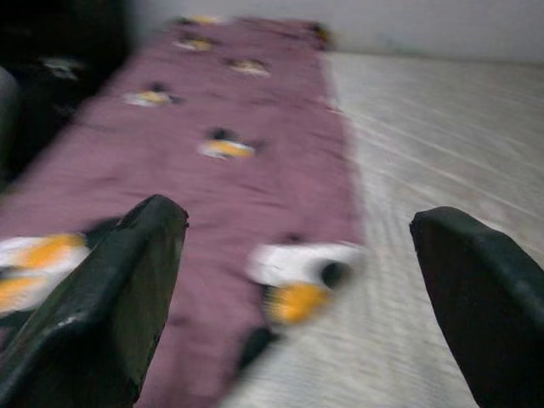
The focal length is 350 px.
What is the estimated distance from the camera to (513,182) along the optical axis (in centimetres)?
70.8

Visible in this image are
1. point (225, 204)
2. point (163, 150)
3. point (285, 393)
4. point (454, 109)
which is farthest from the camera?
point (454, 109)

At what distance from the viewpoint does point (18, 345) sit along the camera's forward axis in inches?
1.96

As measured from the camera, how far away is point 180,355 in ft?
1.097

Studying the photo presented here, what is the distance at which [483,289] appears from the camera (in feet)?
0.228

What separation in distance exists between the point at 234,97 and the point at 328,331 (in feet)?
2.188

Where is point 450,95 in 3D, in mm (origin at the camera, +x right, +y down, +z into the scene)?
(541, -324, 1052)

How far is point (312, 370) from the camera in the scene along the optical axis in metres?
0.398

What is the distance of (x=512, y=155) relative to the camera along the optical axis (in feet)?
2.603

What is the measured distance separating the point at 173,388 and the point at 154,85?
83.9 centimetres

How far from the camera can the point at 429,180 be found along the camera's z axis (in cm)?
69.9

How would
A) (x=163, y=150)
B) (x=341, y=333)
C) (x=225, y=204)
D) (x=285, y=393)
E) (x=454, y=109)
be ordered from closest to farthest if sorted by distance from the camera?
(x=285, y=393), (x=341, y=333), (x=225, y=204), (x=163, y=150), (x=454, y=109)

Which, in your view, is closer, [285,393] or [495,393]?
[495,393]

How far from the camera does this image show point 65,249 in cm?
48.8

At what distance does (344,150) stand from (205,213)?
350 millimetres

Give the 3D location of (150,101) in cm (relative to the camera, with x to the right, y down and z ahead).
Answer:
(-31.7, -25.8, 89.0)

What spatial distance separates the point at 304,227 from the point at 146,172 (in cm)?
32.6

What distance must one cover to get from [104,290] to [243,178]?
1.924 ft

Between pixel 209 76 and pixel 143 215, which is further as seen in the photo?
pixel 209 76

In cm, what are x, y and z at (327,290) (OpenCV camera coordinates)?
(7.1, 11.5, 44.8)

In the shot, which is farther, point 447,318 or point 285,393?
point 285,393

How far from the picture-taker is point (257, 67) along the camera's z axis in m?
1.079

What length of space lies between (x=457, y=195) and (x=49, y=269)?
68.9cm
